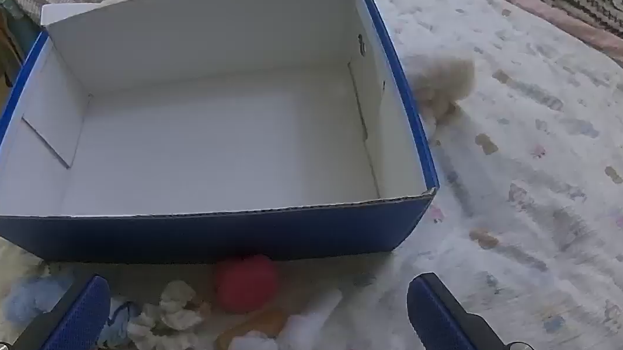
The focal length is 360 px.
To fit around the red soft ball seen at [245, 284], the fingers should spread 0.047 meters.
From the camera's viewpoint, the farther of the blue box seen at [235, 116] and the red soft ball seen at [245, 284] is the blue box.
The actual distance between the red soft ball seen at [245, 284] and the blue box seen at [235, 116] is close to 0.183 meters.
